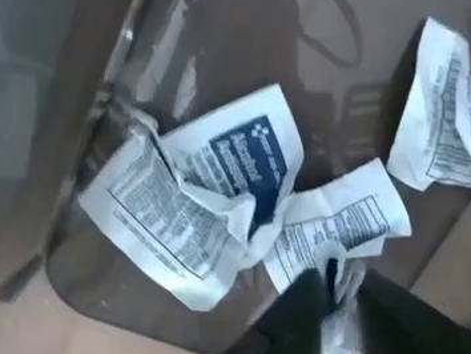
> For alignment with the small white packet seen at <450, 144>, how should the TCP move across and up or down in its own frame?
right: 3.4 centimeters, then up: 3.0 centimeters
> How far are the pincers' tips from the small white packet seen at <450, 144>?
5.3 centimeters
